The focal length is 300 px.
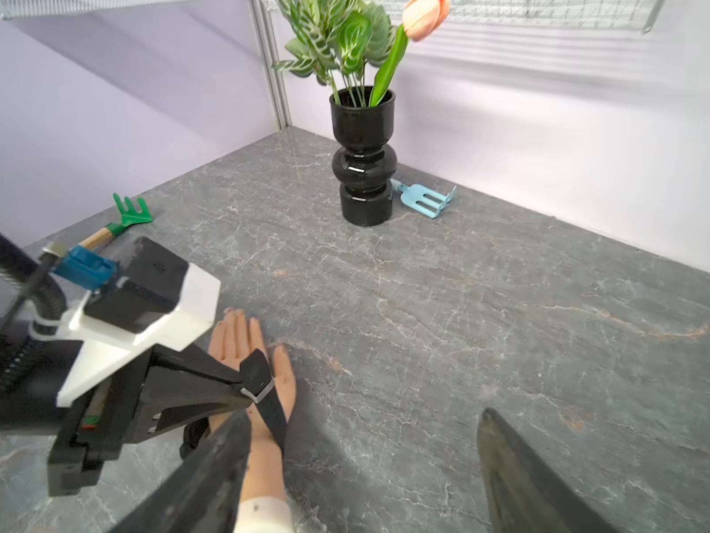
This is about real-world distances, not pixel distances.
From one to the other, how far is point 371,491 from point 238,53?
832 millimetres

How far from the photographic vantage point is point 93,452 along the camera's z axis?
0.152 meters

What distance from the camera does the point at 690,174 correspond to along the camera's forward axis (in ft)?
1.173

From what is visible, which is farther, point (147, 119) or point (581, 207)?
point (147, 119)

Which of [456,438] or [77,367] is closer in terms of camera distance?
[77,367]

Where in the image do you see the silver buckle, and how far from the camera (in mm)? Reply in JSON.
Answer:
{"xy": [260, 395], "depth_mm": 220}

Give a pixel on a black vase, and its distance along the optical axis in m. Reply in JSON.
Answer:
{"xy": [363, 184], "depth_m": 0.448}

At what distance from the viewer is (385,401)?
1.013ft

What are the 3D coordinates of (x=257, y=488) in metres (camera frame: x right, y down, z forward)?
(-0.069, 0.148, 0.218)

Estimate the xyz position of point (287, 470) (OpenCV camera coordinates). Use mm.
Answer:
(-60, 171, 274)

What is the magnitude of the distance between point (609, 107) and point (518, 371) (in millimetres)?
346

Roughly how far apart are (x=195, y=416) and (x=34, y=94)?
616 mm

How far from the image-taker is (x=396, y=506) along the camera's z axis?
0.251 metres

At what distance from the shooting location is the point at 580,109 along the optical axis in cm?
40.1

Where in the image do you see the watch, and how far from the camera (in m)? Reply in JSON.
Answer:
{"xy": [273, 419], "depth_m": 0.249}

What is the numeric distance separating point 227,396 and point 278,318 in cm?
18.9

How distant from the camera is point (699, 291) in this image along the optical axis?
0.374 metres

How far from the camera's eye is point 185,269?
0.480 ft

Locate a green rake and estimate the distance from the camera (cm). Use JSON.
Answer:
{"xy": [131, 214], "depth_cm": 55.1}

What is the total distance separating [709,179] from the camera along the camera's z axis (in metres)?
0.348

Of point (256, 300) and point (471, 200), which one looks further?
point (471, 200)
